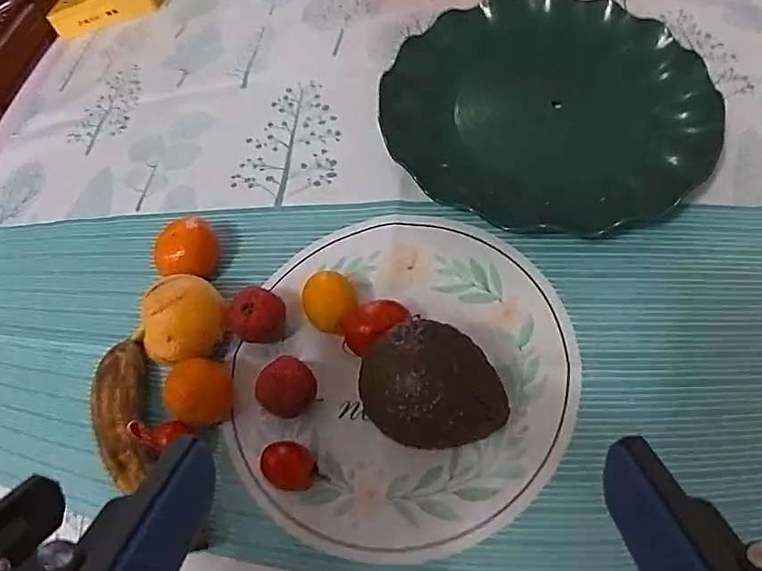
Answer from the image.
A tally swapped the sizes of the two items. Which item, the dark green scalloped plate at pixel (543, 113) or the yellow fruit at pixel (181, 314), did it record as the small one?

The dark green scalloped plate

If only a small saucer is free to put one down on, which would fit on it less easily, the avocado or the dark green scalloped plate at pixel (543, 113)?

The dark green scalloped plate

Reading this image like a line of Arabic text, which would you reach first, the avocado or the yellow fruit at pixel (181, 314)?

The avocado

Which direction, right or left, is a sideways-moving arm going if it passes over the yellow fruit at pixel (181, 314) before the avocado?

Right

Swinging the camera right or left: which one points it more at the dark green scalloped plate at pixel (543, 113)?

Right

